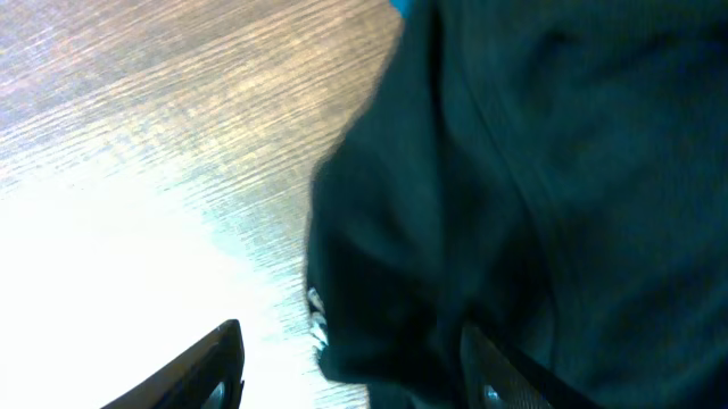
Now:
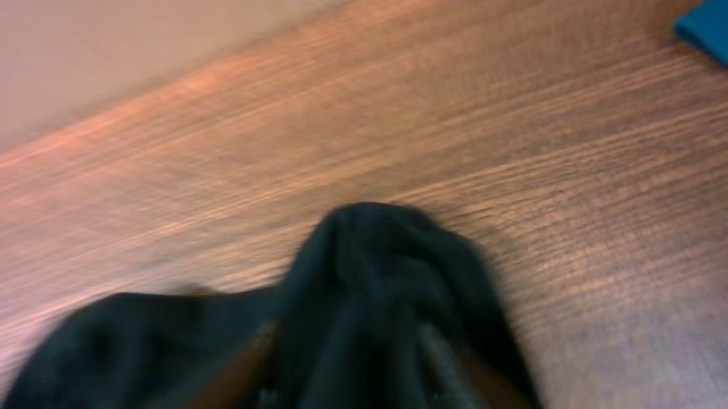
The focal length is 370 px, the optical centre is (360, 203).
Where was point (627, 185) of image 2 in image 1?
[221, 93]
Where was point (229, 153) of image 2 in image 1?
out of view
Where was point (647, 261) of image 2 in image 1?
[224, 165]
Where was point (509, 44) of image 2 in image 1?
out of view
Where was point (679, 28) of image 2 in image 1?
out of view
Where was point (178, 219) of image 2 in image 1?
out of view
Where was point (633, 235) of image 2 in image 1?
[217, 142]
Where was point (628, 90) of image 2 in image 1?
out of view
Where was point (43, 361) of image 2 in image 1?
out of view
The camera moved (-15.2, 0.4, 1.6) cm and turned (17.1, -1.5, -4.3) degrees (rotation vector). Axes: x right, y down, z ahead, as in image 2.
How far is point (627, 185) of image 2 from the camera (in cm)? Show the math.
In image 1: (221, 93)
Lens distortion: small
Corrected for the turn = (221, 93) rotated by (-17.1, 1.5, 4.3) degrees = (242, 198)
Disparity in x = 242 − 627 = -385 px
Pixels from centre = 242 − 360 = -118 px
Depth = (focal length × move right − pixels from centre × move ahead) ÷ disparity = (370 × (-15.2) − (-118) × 1.6) ÷ (-385) = (-5624 − (-188.8)) ÷ (-385) = -5435.2 ÷ (-385) = 14.1 cm
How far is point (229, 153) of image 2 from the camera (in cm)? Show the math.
In image 1: out of view, so can't triangulate
Estimated depth ≈ 17.5 cm
